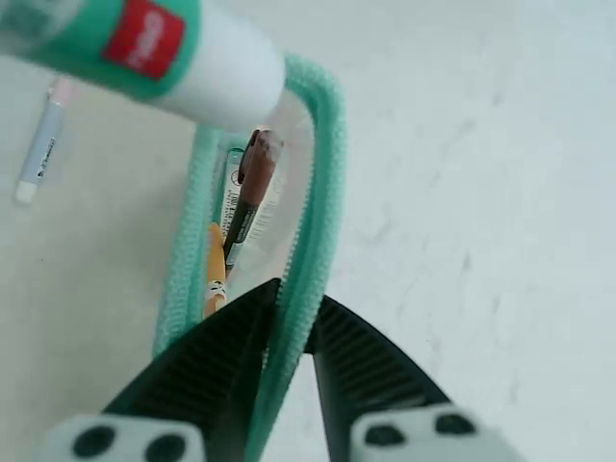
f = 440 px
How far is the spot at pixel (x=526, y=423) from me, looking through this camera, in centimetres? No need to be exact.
31
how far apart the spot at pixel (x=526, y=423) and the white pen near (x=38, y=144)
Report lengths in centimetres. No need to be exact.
39
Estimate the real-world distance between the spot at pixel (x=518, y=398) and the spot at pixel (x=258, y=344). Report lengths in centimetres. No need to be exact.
27
